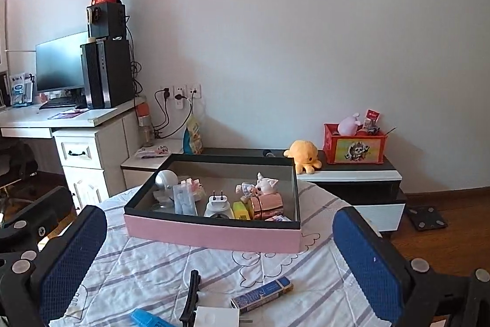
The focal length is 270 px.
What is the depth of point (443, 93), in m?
1.276
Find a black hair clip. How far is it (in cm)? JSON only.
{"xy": [190, 299], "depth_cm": 28.5}
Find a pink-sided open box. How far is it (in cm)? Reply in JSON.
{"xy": [214, 236], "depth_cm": 39.0}
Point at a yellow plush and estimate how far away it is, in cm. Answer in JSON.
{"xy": [304, 154], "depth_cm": 128.7}
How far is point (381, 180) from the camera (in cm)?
114.7
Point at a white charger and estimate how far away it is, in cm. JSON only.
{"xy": [219, 324], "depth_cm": 24.3}
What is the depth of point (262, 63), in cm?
148.3
